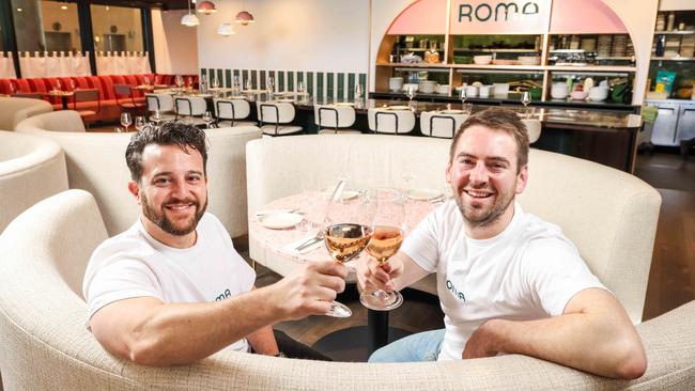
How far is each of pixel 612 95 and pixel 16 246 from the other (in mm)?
8091

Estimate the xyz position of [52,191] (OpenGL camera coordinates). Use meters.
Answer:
(-1.67, 0.02, -2.88)

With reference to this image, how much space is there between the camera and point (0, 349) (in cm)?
91

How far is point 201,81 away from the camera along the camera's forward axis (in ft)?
33.0

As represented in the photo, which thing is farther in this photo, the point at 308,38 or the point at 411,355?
the point at 308,38

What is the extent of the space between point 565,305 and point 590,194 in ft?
4.80

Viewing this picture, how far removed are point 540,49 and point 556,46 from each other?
0.26 metres

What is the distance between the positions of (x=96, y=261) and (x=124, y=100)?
1184cm

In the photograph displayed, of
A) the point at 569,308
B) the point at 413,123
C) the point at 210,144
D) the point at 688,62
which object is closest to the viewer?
the point at 569,308

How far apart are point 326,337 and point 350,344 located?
0.15 metres

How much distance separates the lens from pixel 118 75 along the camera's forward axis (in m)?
12.2

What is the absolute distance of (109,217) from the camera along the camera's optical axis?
12.4 feet

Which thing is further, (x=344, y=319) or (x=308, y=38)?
(x=308, y=38)

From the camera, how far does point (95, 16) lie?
12.0m

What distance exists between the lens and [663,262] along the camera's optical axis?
4.05 m

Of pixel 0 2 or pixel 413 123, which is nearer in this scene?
pixel 413 123

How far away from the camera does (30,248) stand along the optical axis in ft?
3.69

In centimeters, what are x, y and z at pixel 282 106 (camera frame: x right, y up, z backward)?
(-83, 114, -651)

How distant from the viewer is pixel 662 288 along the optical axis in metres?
3.55

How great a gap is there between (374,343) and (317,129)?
5.03 metres

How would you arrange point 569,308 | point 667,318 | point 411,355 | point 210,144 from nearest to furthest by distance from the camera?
point 667,318 < point 569,308 < point 411,355 < point 210,144

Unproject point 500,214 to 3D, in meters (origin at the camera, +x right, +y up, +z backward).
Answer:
(0.43, -0.05, -1.43)

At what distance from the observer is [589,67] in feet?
24.7
